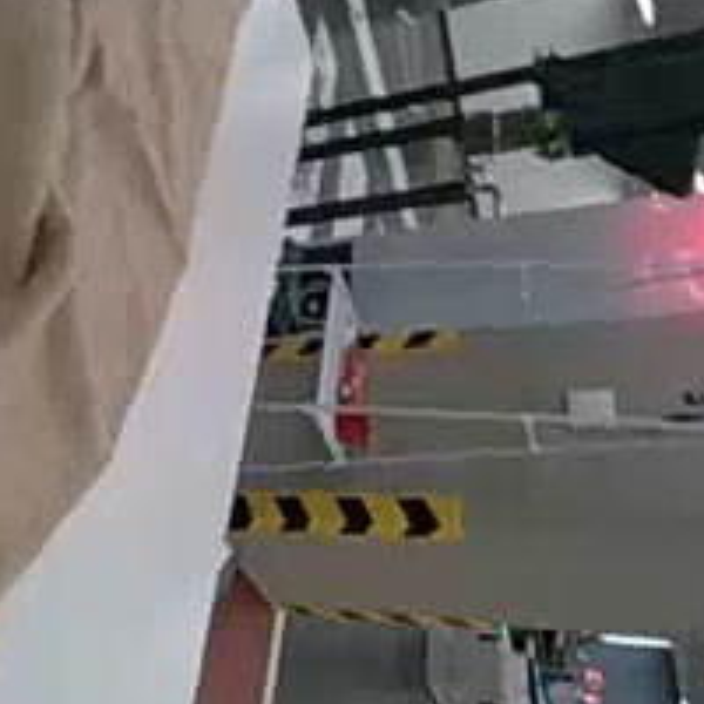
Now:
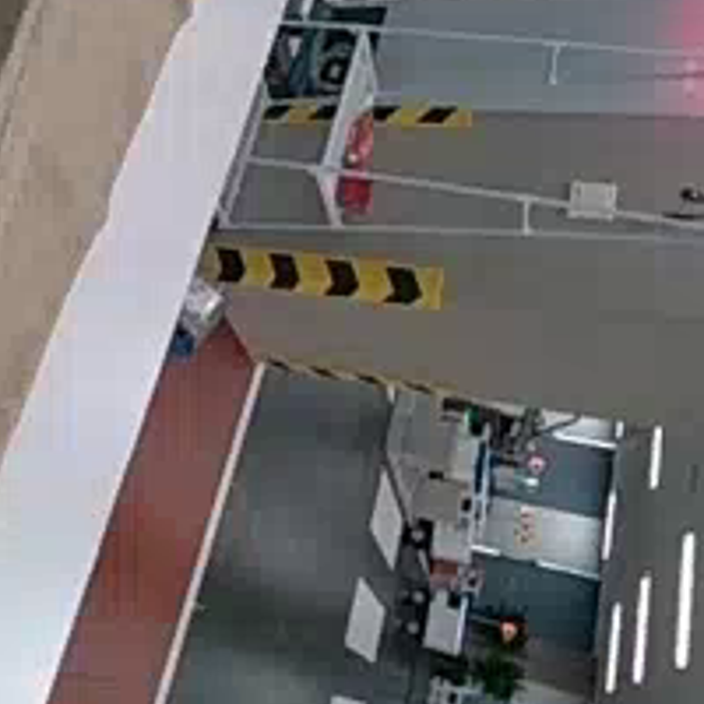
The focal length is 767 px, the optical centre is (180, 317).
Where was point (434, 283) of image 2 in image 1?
[452, 512]
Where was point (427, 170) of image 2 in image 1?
[421, 395]
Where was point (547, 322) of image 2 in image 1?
[577, 541]
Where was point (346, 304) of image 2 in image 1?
[363, 542]
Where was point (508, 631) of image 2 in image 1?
out of view
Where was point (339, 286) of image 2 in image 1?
[353, 524]
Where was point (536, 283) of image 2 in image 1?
[557, 501]
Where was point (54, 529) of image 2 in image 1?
out of view
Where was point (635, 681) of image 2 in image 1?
out of view
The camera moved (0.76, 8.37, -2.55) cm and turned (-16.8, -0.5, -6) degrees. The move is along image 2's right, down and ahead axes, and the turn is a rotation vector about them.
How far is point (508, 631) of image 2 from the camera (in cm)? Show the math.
Same point in image 1: out of view, so can't triangulate
Depth by eye ≈ 1250.4 cm
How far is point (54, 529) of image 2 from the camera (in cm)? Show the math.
Same point in image 1: out of view, so can't triangulate
Depth by eye ≈ 53.8 cm
